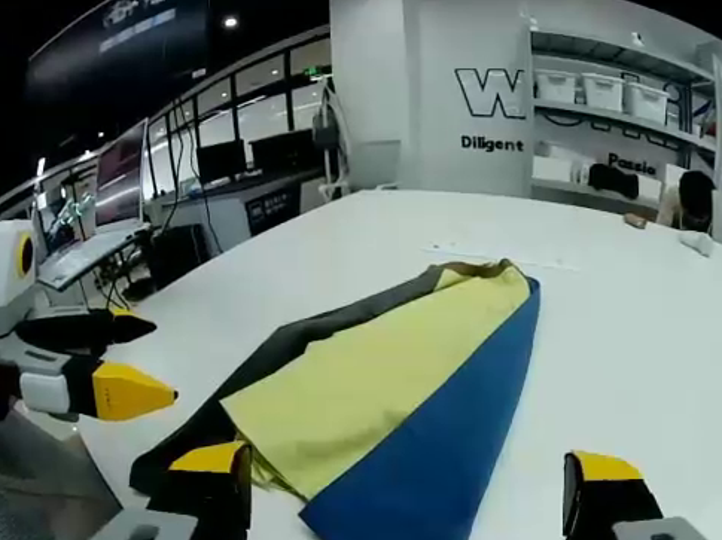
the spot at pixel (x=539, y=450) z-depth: 18 cm
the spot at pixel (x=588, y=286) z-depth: 39 cm
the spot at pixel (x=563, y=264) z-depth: 47 cm
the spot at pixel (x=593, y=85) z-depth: 132 cm
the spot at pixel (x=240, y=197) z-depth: 206 cm
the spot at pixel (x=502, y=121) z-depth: 221 cm
